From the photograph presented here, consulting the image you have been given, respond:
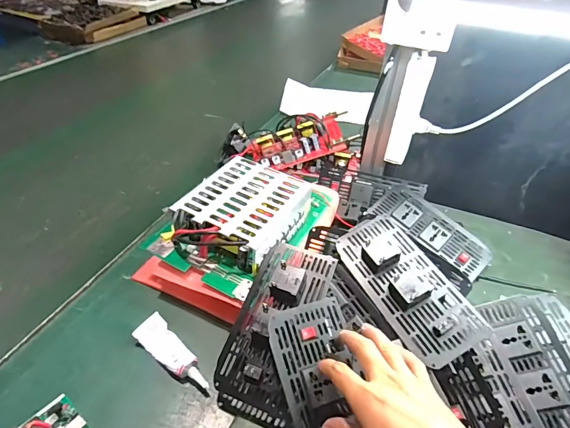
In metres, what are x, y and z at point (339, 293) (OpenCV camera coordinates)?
(0.066, 0.097, 0.451)

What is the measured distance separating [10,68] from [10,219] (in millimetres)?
757

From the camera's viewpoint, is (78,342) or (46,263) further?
(46,263)

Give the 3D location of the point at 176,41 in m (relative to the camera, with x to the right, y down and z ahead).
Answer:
(-0.481, -0.763, 1.639)

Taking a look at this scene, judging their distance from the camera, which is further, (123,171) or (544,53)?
(123,171)

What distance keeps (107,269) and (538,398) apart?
0.572 m

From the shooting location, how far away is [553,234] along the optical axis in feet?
2.209

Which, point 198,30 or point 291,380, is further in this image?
point 198,30

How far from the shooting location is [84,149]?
0.804 meters

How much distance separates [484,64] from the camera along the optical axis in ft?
1.856

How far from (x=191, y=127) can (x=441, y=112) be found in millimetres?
693

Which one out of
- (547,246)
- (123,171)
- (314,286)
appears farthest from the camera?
(123,171)

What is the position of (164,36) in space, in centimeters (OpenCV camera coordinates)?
(-52.0, -76.7, 159.9)

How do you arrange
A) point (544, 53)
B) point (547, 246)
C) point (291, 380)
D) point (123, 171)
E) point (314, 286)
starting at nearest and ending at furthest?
point (291, 380), point (314, 286), point (544, 53), point (547, 246), point (123, 171)

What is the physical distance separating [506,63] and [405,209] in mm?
260

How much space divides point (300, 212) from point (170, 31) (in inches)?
56.96

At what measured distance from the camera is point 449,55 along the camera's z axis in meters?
0.568

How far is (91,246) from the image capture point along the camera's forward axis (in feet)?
1.943

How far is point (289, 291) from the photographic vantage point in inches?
17.14

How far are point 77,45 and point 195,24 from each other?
2.025 ft

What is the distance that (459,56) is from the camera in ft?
1.859

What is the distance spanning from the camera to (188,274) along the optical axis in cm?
49.1

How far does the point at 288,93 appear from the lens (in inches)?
41.59
